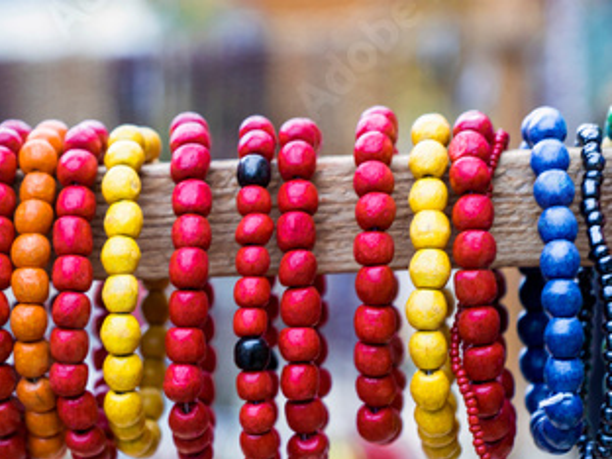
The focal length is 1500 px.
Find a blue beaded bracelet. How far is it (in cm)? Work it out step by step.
Location: (558, 285)
Opposite edges: (550, 108), (565, 450)
Span in pixels = sqrt((565 - 550)**2 + (450 - 108)**2) = 342 px
Actual span ~ 6.9 cm
Distance = focal length * actual span / span in pixels = 1500 * 6.9 / 342 = 30.3 cm
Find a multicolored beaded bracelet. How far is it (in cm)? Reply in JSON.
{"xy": [254, 308], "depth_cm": 31.4}
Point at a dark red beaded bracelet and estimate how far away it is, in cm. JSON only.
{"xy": [301, 306], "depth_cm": 31.1}
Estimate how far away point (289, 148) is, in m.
0.315
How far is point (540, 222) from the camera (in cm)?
30.5
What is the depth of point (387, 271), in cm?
30.9
